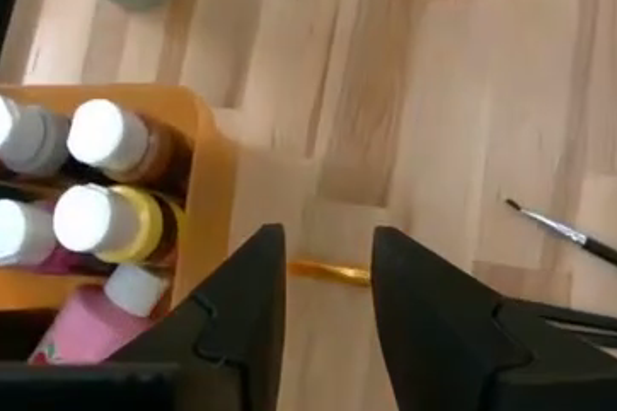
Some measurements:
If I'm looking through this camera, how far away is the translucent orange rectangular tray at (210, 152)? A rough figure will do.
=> 27 cm or so.
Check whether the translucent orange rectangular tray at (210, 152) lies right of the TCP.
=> nope
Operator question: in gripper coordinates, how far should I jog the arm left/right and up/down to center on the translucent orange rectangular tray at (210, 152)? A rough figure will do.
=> The gripper should go 4 cm to the left and 3 cm down.
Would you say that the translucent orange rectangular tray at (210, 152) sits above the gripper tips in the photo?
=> Yep.
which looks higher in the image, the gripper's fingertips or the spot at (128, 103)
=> The spot at (128, 103) is higher in the image.
